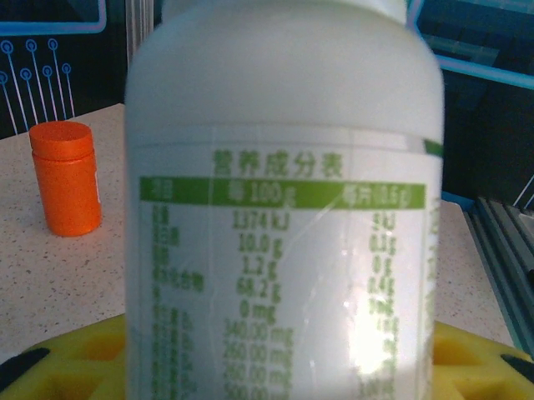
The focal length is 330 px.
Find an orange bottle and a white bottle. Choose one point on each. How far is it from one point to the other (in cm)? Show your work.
Orange bottle: at (65, 179), depth ~ 30.4 cm
White bottle: at (284, 166), depth ~ 4.5 cm
Gap across the image ~ 19.3 cm
Depth gap = 30.4 - 4.5 = 25.9 cm
Straight-line distance = sqrt(gap across the image**2 + depth gap**2) = sqrt(19.3**2 + 25.9**2) = 32.3 cm
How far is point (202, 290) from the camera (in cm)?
4.7
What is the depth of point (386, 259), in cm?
4.8
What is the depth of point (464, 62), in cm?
51.8
